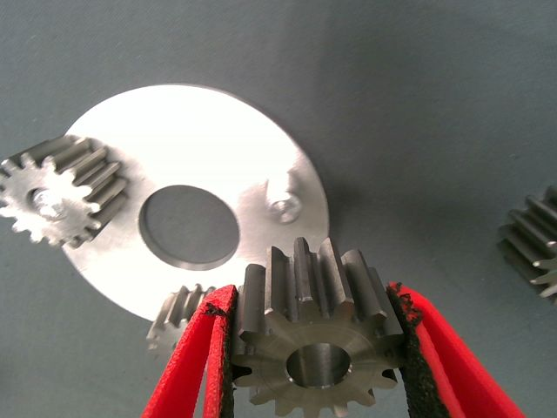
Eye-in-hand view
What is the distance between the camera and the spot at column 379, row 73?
The spot at column 379, row 73 sits about 14.0 centimeters away.
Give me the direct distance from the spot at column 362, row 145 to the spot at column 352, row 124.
1.1 centimeters
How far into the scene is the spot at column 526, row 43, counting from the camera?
Close to 13.4 centimeters.
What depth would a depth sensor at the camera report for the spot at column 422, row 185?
Maybe 16.4 centimeters.
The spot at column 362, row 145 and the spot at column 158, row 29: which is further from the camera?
the spot at column 362, row 145
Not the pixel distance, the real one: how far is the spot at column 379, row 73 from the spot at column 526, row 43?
Estimated: 5.9 centimeters.
